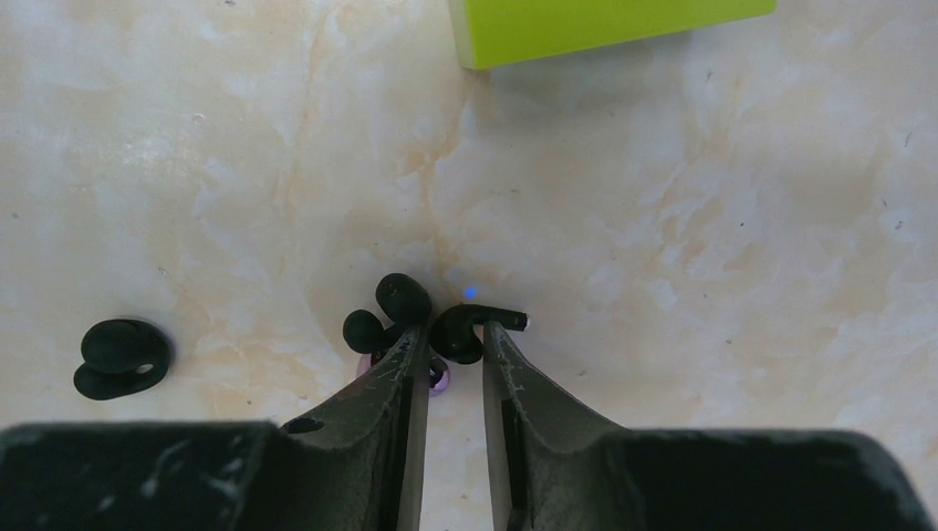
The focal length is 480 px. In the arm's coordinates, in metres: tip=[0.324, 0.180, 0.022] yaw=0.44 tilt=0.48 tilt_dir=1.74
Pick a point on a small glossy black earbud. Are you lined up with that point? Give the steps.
Small glossy black earbud: pixel (454, 342)
Spot straight below the gripper: (456, 334)
Gap right in the picture ≈ -0.001 m
Gap up in the picture ≈ -0.003 m
Picture right, in the arm's axes = (cos(yaw), sin(yaw)) = (cos(0.44), sin(0.44)) = (0.905, 0.426)
Picture up, in the arm's axes = (-sin(yaw), cos(yaw)) = (-0.426, 0.905)
Move = gap right × picture right + gap up × picture up = -0.001 × (0.905, 0.426) + (-0.003) × (-0.426, 0.905) = (0.000, -0.003) m
Target = tip + move = (0.324, 0.180) + (0.000, -0.003) = (0.324, 0.177) m
Distance to move = √(0.000² + (-0.003)²) = 0.003 m
Lined up (within 0.02 m)? 0.003 < 0.02, so yes
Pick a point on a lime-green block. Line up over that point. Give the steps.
Lime-green block: pixel (509, 30)
Spot straight below the gripper: (456, 334)
Gap right in the picture ≈ 0.008 m
Gap up in the picture ≈ 0.083 m
Picture right, in the arm's axes = (cos(yaw), sin(yaw)) = (cos(0.44), sin(0.44)) = (0.905, 0.426)
Picture up, in the arm's axes = (-sin(yaw), cos(yaw)) = (-0.426, 0.905)
Move = gap right × picture right + gap up × picture up = 0.008 × (0.905, 0.426) + 0.083 × (-0.426, 0.905) = (-0.028, 0.079) m
Target = tip + move = (0.324, 0.180) + (-0.028, 0.079) = (0.296, 0.259) m
Distance to move = √((-0.028)² + 0.079²) = 0.084 m
Lined up already (within 0.02 m)? 0.084 ≥ 0.02, so no
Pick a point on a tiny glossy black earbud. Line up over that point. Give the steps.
Tiny glossy black earbud: pixel (125, 347)
Spot straight below the gripper: (456, 334)
Gap right in the picture ≈ -0.095 m
Gap up in the picture ≈ 0.002 m
Picture right, in the arm's axes = (cos(yaw), sin(yaw)) = (cos(0.44), sin(0.44)) = (0.905, 0.426)
Picture up, in the arm's axes = (-sin(yaw), cos(yaw)) = (-0.426, 0.905)
Move = gap right × picture right + gap up × picture up = -0.095 × (0.905, 0.426) + 0.002 × (-0.426, 0.905) = (-0.087, -0.039) m
Target = tip + move = (0.324, 0.180) + (-0.087, -0.039) = (0.237, 0.141) m
Distance to move = √((-0.087)² + (-0.039)²) = 0.095 m
Lined up already (within 0.02 m)? 0.095 ≥ 0.02, so no
